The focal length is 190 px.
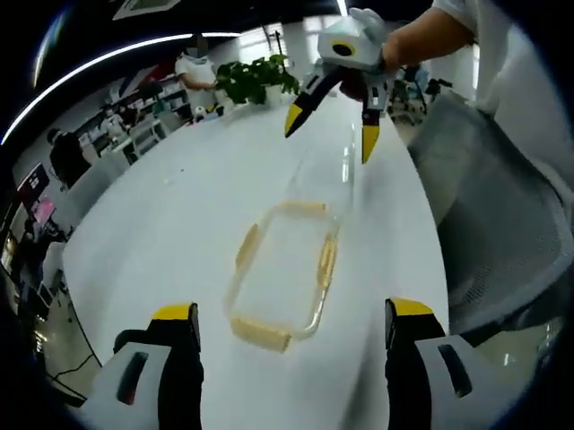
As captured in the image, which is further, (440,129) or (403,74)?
(403,74)

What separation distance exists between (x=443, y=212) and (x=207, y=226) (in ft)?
1.357

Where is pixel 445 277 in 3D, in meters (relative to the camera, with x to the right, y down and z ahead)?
(0.196, 0.078, 0.174)

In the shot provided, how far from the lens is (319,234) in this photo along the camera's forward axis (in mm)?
256

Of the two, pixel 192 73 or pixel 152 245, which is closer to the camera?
pixel 152 245

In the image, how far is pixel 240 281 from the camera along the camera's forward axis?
222 mm

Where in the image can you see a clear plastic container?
[282,269]

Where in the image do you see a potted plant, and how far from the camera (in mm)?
[256,79], 648 mm

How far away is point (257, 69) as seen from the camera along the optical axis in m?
0.648

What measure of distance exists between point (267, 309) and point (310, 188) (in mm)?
212

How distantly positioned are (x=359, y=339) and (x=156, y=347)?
17.7 cm

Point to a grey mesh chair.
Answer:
(502, 215)

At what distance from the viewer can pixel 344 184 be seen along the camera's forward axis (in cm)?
32.3

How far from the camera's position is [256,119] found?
69.4cm

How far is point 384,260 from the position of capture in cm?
21.2

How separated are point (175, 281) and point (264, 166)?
29.3 cm

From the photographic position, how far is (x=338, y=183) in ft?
1.072

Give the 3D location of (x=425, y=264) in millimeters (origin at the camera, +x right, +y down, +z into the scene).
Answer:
(171, 62, 194)

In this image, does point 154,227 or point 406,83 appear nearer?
point 154,227

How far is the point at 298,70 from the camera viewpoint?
4208 millimetres

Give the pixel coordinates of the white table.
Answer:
(170, 206)
